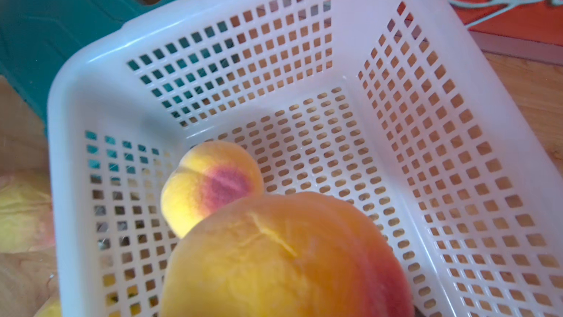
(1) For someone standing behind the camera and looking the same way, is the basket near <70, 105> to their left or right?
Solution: Left
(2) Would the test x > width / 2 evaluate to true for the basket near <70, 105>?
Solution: No
